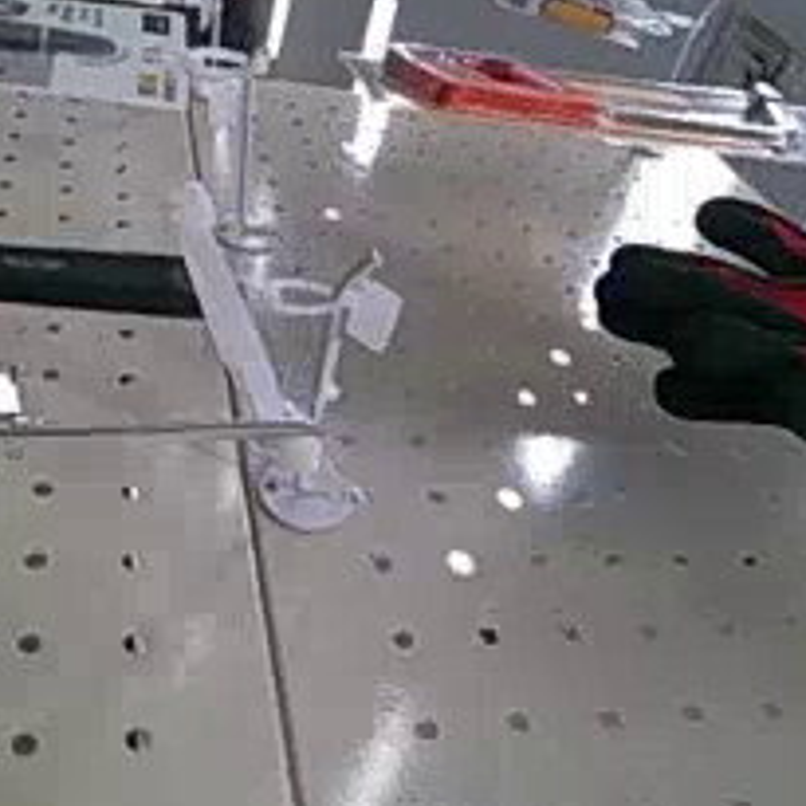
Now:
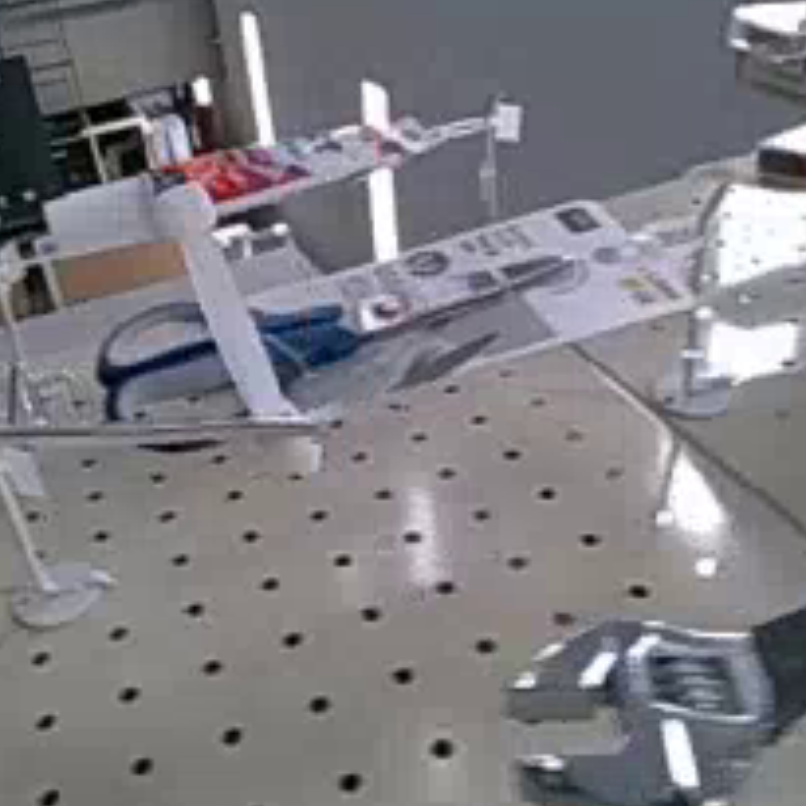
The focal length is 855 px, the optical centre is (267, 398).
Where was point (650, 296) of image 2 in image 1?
[152, 91]
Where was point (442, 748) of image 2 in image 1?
out of view
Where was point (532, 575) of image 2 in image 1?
out of view
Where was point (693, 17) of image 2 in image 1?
hidden
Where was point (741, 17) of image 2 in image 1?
out of view
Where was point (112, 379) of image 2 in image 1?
out of view
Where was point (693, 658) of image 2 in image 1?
out of view
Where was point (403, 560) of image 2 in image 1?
out of view
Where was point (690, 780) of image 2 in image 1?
out of view
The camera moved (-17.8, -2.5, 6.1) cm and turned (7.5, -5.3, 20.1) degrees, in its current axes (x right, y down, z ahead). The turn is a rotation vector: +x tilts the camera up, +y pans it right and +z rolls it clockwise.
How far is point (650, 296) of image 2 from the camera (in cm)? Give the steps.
In image 1: (152, 91)
Lens distortion: small
With the camera's turn undone = (152, 91) rotated by (-7.5, 5.3, -20.1) degrees = (158, 255)
Parallax in x = 158 - 650 = -492 px
Pixels from centre = 158 - 267 = -109 px
Depth = (focal length * move right - pixels from centre * move ahead) / parallax = (855 * (-17.8) - (-109) * 6.1) / (-492) = (-15219 - (-664.9)) / (-492) = -14554.1 / (-492) = 29.6 cm
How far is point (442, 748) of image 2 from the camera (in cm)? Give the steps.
In image 1: out of view, so can't triangulate
Estimated depth: about 25.5 cm
